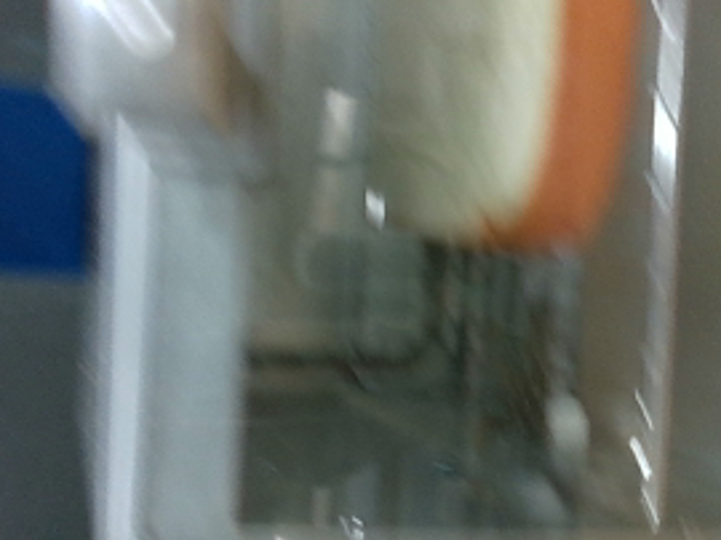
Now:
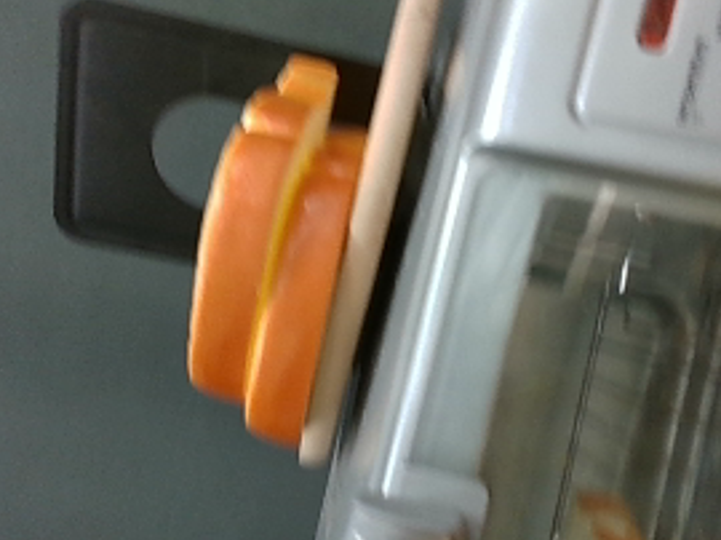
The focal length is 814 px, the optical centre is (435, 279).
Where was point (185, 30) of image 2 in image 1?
out of view
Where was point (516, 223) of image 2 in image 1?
out of view
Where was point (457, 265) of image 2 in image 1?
out of view
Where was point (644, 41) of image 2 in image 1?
out of view
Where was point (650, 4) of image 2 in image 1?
out of view
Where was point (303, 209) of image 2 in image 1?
out of view
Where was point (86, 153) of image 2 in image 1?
out of view
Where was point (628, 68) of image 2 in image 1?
out of view
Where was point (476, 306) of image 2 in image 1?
out of view
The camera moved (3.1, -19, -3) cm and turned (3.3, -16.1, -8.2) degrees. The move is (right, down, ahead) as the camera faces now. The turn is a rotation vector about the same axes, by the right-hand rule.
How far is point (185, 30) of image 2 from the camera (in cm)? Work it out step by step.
Match in image 1: out of view, so can't triangulate
Depth by eye ≈ 33.9 cm
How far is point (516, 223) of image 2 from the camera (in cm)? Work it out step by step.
Match in image 1: out of view, so can't triangulate
Depth by eye ≈ 20.1 cm
